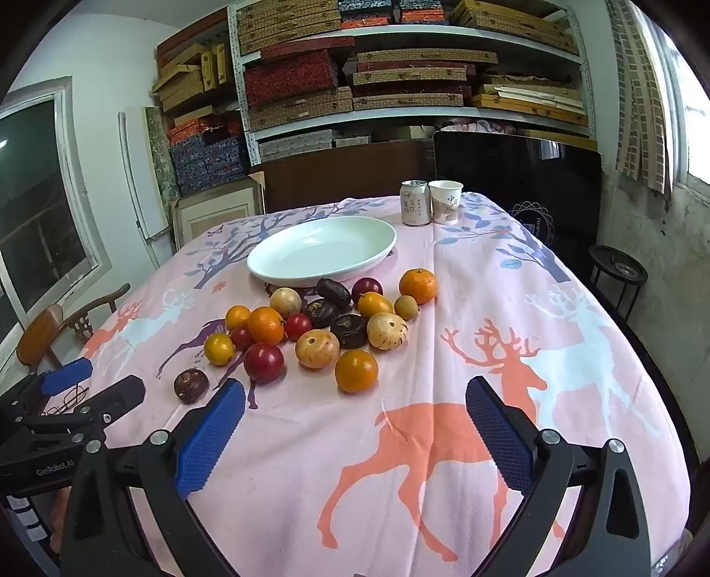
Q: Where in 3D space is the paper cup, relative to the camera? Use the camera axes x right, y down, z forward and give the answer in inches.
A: (6.9, -8.7, 19.4)
